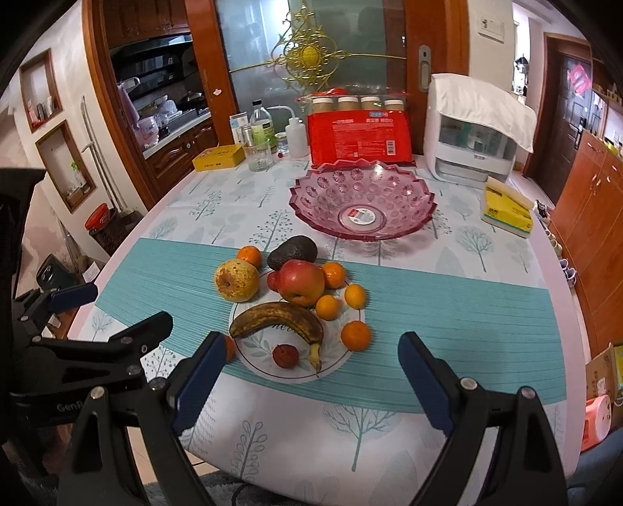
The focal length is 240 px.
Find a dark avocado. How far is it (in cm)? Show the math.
Pixel: (299, 246)
Edge pixels: (268, 257), (316, 246)
Size in pixels = √((316 - 268)² + (257 - 246)²) = 49 px
Actual size ≈ 7.9 cm
Distance from the camera = focal length · actual size / size in pixels = 240 · 7.9 / 49 = 38.7 cm
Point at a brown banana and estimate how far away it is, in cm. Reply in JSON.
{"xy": [264, 315], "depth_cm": 31.9}
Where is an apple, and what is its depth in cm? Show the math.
Pixel: (299, 280)
Edge pixels: (278, 276), (324, 289)
Size in pixels = √((324 - 278)² + (289 - 276)²) = 48 px
Actual size ≈ 6.6 cm
Distance from the camera = focal length · actual size / size in pixels = 240 · 6.6 / 48 = 33.0 cm
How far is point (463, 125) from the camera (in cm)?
41.0
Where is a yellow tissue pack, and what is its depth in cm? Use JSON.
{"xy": [500, 211], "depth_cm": 39.1}
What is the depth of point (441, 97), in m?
0.364
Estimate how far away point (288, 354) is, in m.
0.283
